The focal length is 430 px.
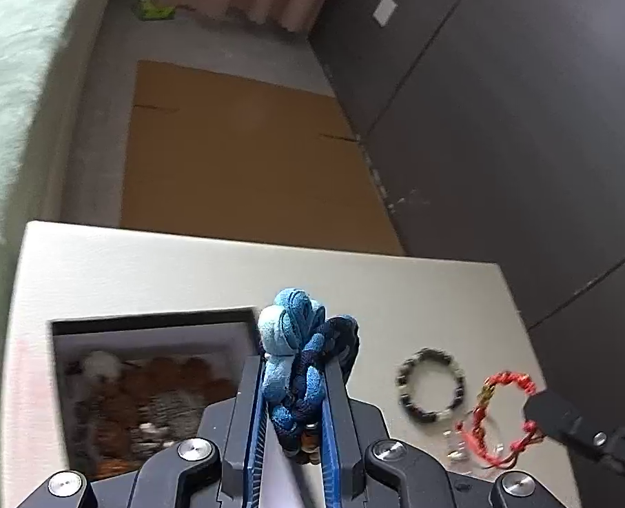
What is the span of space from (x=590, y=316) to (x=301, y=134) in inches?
34.59

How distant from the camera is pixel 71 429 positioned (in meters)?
0.16

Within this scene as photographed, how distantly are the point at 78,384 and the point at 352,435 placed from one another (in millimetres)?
162

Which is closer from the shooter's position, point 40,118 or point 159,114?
point 40,118

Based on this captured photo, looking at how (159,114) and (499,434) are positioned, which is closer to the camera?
(499,434)

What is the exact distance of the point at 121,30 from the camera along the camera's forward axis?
44.96 inches

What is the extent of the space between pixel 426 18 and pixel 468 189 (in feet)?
1.67

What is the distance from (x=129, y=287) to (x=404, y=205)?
35.94 inches

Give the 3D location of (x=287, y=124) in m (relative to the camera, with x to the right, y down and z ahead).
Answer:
(-0.070, -0.370, 1.174)

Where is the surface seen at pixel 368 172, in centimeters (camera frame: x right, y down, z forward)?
(16.1, -23.3, 120.1)

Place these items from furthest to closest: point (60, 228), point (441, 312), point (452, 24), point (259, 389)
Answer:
point (452, 24) → point (441, 312) → point (60, 228) → point (259, 389)

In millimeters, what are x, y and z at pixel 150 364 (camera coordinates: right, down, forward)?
(-85, 59, 208)

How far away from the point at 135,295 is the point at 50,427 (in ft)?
0.32

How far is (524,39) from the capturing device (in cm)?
73.1

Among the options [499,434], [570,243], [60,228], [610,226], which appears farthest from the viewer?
[570,243]

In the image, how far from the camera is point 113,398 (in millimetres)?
181

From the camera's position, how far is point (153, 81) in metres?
1.05

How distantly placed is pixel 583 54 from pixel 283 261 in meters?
0.72

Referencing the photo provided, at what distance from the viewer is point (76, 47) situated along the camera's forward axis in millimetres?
492

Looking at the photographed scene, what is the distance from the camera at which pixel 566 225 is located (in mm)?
668

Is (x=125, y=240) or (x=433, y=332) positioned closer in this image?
(x=125, y=240)

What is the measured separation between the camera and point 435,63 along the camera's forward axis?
97.4 cm

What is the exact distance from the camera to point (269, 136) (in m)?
1.11
